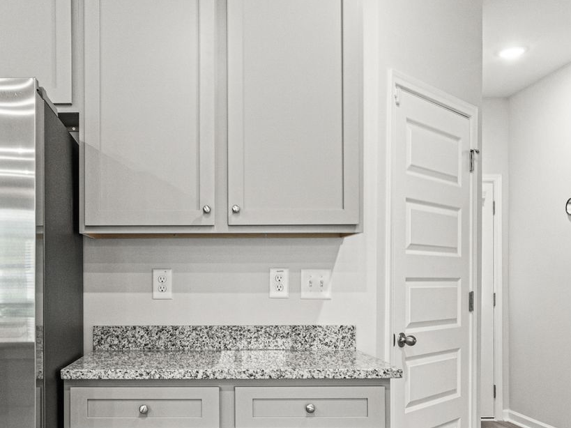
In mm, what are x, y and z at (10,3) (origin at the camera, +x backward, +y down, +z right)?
(-2478, -807, -1064)

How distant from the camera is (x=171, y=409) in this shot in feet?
6.82

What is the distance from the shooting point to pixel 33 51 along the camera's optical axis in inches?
97.1

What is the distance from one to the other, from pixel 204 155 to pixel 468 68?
1.84 m

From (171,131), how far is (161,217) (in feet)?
1.08

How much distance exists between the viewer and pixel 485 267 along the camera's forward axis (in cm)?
570

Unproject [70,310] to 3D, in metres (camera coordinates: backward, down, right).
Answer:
(-2.35, 0.36, -0.81)

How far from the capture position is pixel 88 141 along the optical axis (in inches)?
96.1

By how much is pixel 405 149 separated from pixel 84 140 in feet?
4.92

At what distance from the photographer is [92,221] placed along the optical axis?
242cm

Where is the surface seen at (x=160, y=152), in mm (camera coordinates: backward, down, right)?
(-2490, -232, -486)

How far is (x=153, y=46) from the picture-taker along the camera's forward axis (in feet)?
8.30

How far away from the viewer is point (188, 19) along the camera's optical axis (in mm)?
2559

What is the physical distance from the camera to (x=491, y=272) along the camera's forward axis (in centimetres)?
568

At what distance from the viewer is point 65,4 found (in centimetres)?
250

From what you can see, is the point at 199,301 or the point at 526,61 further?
the point at 526,61

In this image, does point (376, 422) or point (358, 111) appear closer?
point (376, 422)

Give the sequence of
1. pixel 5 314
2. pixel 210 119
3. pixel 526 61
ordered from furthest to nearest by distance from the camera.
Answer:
pixel 526 61
pixel 210 119
pixel 5 314

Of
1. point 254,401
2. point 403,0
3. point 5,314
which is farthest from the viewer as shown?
point 403,0

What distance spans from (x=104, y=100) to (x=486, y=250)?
4059mm

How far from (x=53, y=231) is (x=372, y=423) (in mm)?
1230

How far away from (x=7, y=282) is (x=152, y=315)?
986mm

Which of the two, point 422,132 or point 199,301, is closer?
point 199,301
